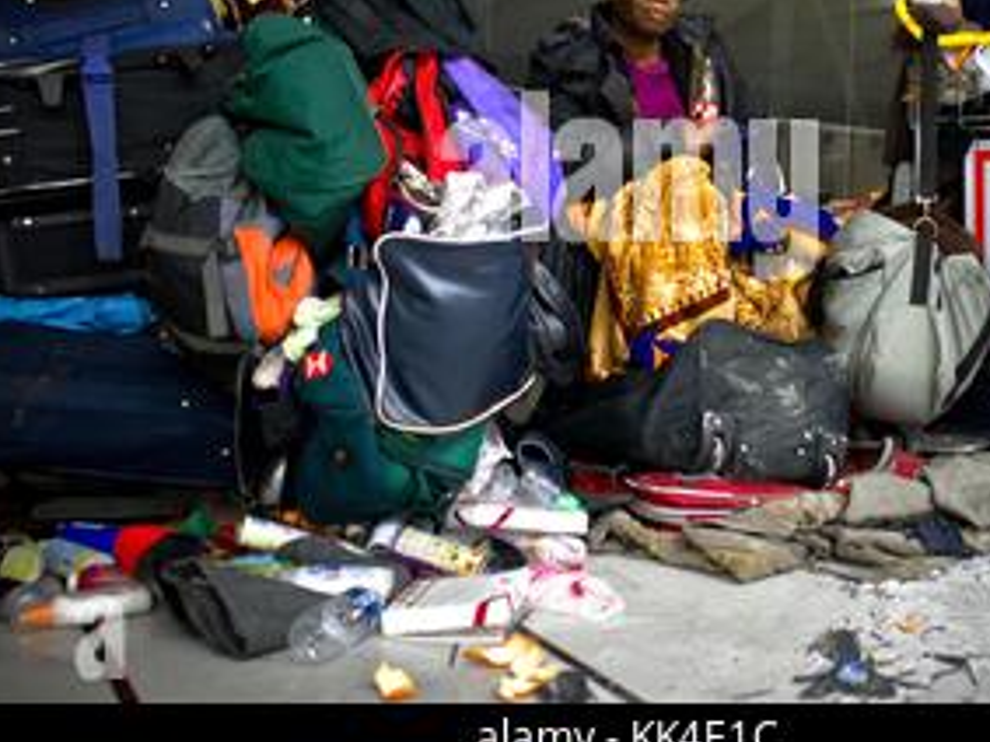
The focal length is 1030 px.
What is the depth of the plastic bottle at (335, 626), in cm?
165.5
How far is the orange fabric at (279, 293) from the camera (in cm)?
197.5
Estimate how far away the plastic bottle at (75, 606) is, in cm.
170.1
